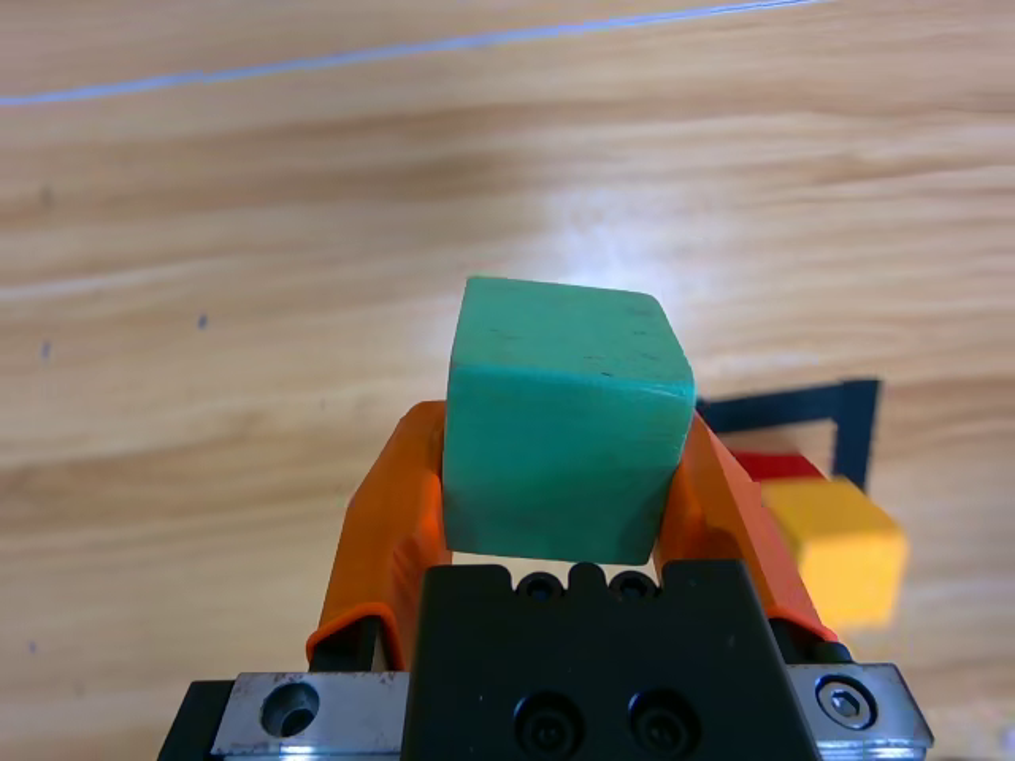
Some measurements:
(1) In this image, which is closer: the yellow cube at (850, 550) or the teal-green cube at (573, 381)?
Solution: The teal-green cube is in front.
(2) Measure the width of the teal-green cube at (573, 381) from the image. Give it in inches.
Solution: Best guess: 1.6 inches.
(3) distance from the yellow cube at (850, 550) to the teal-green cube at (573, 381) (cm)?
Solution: Roughly 17.0 centimeters in a straight line.
